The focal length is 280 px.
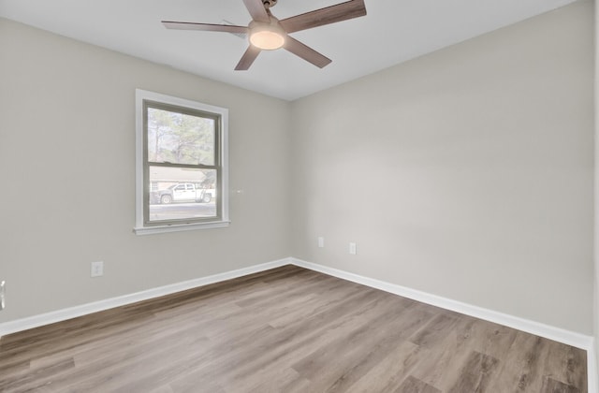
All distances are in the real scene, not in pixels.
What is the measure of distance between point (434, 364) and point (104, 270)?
2.89 meters

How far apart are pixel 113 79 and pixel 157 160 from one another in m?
0.85

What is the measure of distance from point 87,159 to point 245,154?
5.64ft

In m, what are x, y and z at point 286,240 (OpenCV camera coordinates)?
(-0.19, 0.66, 4.27)

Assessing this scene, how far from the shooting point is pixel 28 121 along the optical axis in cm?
229

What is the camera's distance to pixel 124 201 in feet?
9.11

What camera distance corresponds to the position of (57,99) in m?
2.42

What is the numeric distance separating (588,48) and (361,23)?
5.31 ft

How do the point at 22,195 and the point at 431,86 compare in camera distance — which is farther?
the point at 431,86

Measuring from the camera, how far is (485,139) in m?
2.43

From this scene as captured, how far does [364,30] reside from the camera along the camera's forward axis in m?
2.41

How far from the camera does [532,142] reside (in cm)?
220

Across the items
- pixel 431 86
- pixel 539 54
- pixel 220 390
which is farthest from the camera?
pixel 431 86

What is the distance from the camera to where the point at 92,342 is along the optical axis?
2.10 m

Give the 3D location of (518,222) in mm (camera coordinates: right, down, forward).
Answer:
(1779, 210, 2275)

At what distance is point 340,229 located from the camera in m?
3.62

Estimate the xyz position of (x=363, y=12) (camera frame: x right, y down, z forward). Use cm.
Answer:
(38, -109, 166)

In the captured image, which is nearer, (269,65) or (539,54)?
(539,54)

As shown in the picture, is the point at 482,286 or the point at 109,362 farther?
the point at 482,286

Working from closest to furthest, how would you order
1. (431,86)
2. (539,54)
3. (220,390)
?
(220,390), (539,54), (431,86)

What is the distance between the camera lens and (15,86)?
7.34ft

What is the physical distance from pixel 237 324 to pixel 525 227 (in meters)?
2.49

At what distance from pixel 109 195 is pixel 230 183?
1329mm
